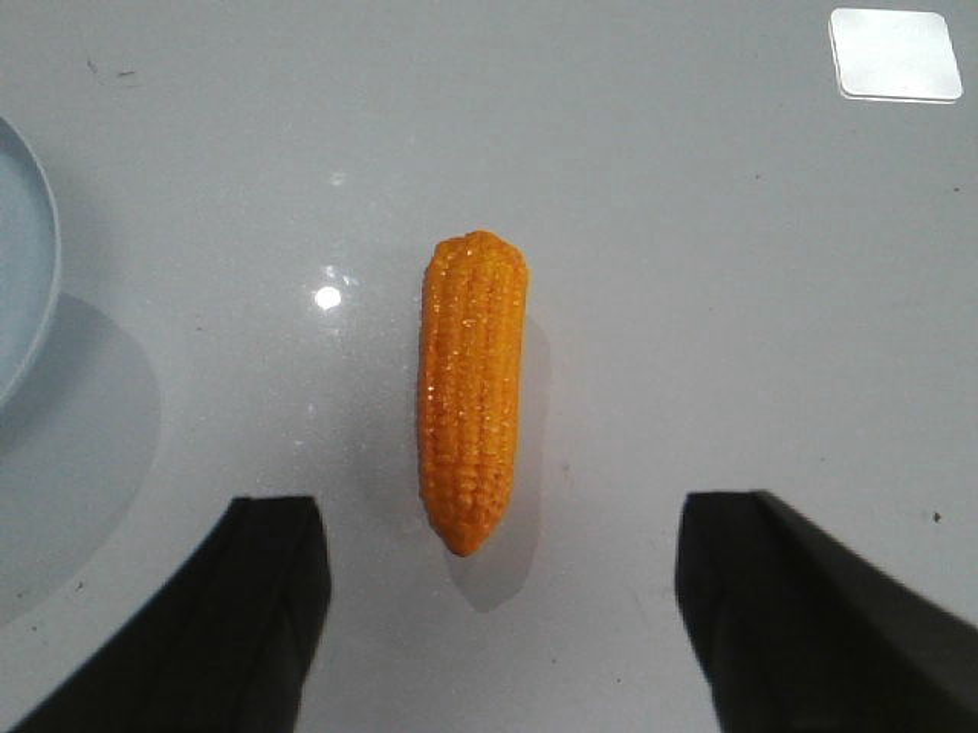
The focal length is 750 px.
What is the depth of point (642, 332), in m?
0.349
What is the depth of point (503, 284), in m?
0.313
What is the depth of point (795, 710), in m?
0.076
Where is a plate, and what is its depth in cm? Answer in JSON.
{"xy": [28, 214], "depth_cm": 34.0}
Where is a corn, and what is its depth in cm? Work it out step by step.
Pixel: (477, 275)
Edges: (457, 553), (479, 231)
Apparent size = √((479 − 457)² + (553 − 231)²) = 323 px
Physical size ≈ 13.4 cm
Distance from the camera = focal length × physical size ÷ apparent size = 750 × 13.4 ÷ 323 = 31.1 cm
